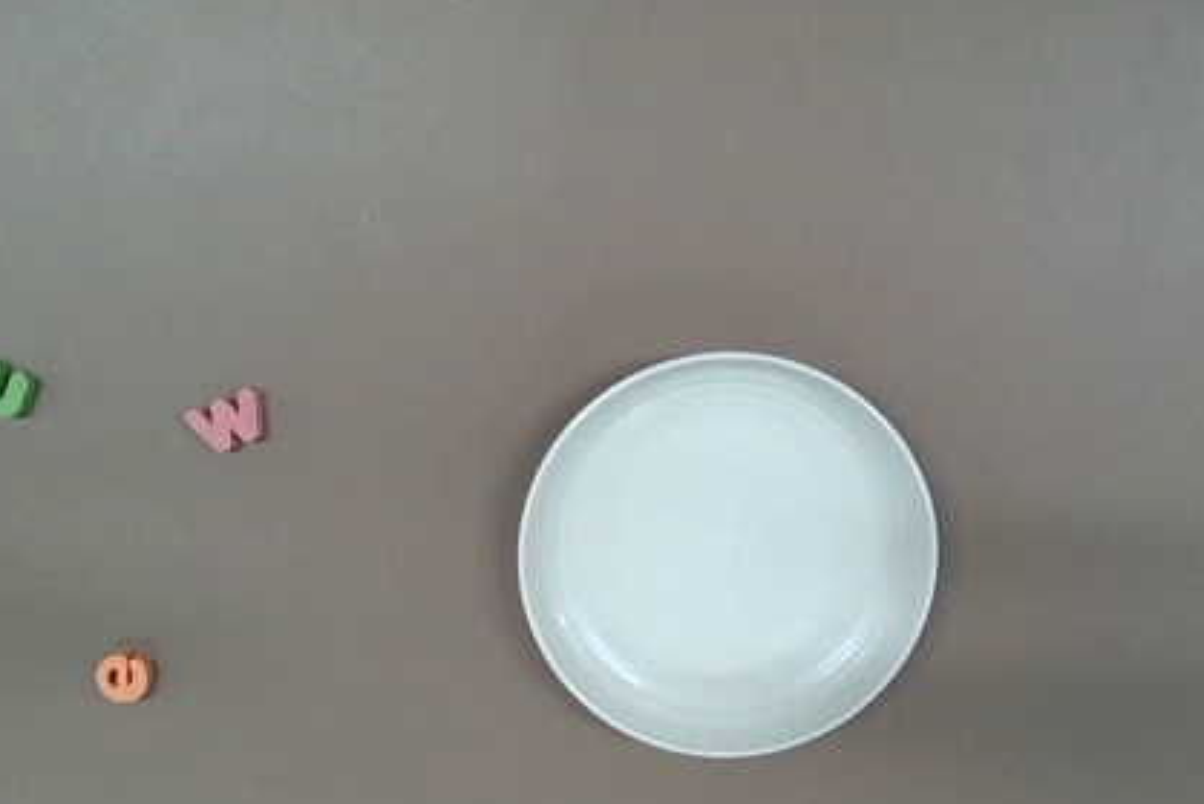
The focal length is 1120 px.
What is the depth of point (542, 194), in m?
0.51
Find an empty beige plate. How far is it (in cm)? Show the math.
Location: (730, 554)
Endpoints: (517, 554), (937, 554)
Span in pixels = 937 − 517 = 420 px
Actual span ≈ 20.0 cm
Distance from the camera = focal length × actual span / span in pixels = 1120 × 20.0 / 420 = 53.3 cm
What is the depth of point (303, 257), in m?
0.52
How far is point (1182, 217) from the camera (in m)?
0.52
